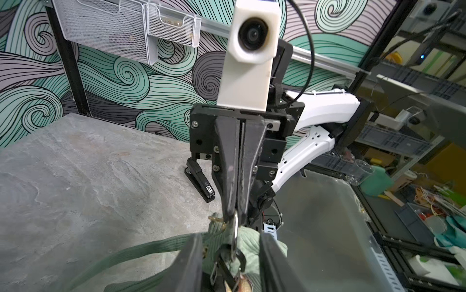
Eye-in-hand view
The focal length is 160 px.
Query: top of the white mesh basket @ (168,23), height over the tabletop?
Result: 41.1 centimetres.
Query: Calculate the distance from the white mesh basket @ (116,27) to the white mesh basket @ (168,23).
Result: 15.9 centimetres.
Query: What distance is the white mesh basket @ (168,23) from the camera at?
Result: 46.0 centimetres.
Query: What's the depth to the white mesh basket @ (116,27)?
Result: 47.8 centimetres.
